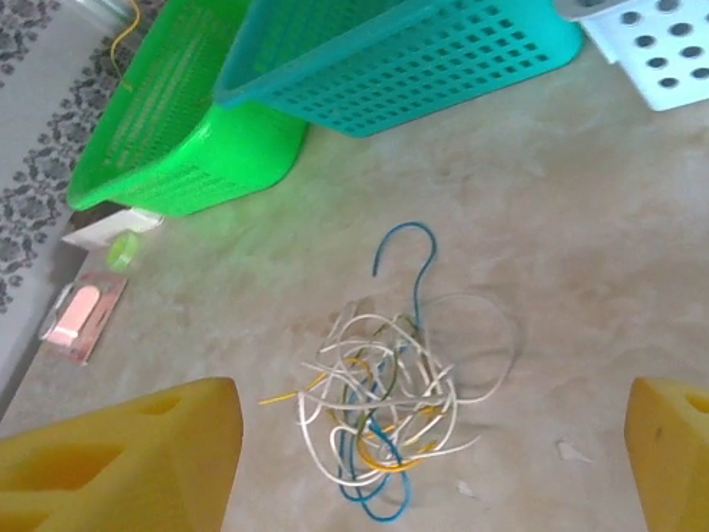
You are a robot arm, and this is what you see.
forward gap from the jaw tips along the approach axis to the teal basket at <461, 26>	244 mm
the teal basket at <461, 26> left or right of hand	Right
